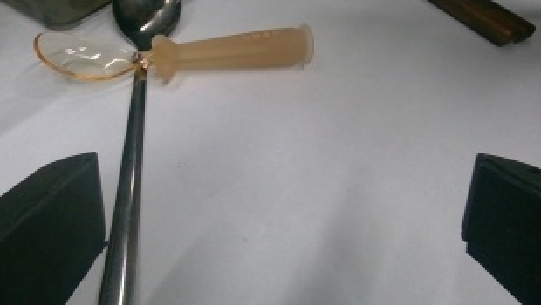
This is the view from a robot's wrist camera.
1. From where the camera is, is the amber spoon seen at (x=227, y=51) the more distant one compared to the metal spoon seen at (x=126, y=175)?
yep
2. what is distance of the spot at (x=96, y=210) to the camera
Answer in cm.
The camera is 8.0 centimeters from the spot at (x=96, y=210).
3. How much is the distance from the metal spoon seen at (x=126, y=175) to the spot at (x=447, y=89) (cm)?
I'd say 17.5 centimeters.
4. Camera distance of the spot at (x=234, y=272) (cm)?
Approximately 12.9 centimeters.
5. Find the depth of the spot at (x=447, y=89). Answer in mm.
Approximately 215 millimeters.
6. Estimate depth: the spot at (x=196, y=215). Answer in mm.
Estimated at 139 millimeters.
